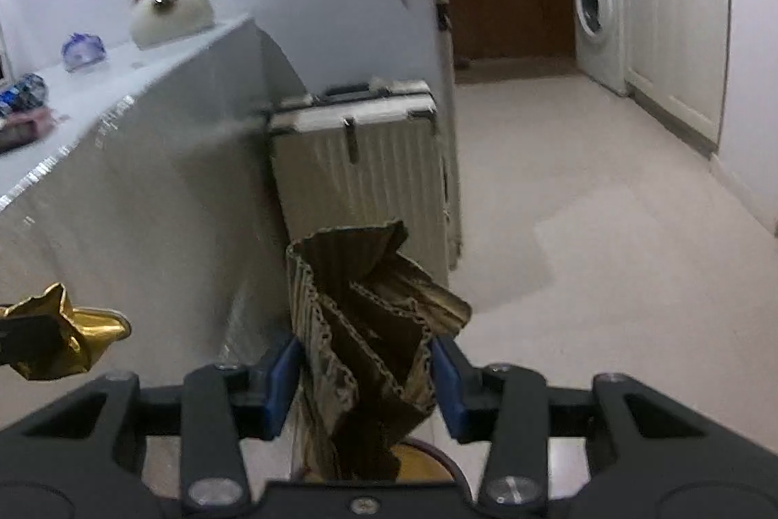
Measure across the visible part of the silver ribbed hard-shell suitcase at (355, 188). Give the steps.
Actual span ≈ 33.8 cm
Edge pixels: (279, 195), (444, 181)
Apparent span = √((444 − 279)² + (195 − 181)²) = 166 px
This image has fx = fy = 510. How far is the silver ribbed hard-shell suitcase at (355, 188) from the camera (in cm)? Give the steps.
Distance = focal length × actual span ÷ apparent span = 510 × 33.8 ÷ 166 = 103.8 cm
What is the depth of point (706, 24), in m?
1.483
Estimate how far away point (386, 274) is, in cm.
16.8
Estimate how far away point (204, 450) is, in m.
0.067
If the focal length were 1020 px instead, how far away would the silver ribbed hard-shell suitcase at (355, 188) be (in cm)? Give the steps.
Distance = focal length × actual span ÷ apparent span = 1020 × 33.8 ÷ 166 = 207.7 cm
